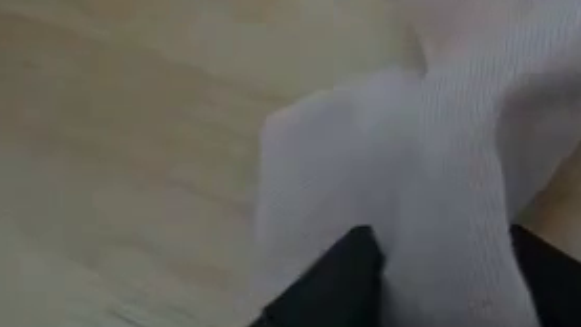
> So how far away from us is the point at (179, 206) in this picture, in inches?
That's 4.9 inches.
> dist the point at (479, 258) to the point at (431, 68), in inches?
About 1.5 inches.
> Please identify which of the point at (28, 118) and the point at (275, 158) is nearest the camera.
It's the point at (275, 158).
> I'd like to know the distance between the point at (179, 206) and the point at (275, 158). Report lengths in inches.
The distance is about 0.8 inches.
